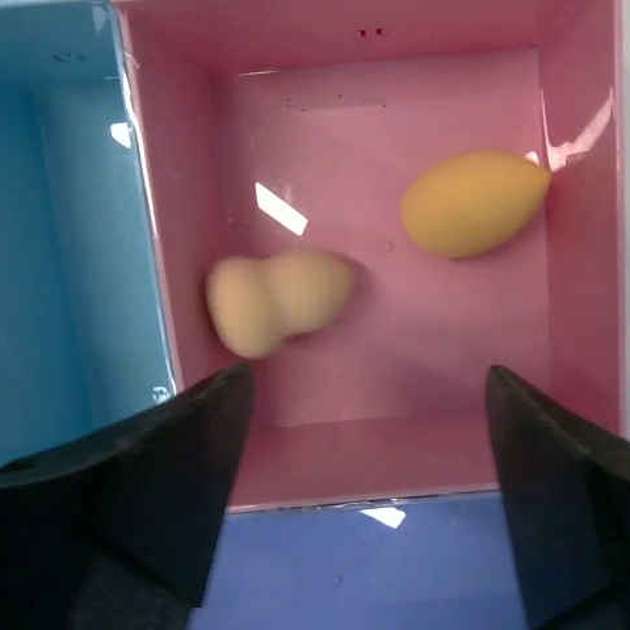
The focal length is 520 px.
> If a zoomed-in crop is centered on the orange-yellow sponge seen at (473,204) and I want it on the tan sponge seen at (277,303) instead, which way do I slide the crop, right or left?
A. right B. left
B.
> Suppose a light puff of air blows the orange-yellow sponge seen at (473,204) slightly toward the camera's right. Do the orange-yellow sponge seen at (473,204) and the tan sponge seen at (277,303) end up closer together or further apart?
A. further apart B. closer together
A.
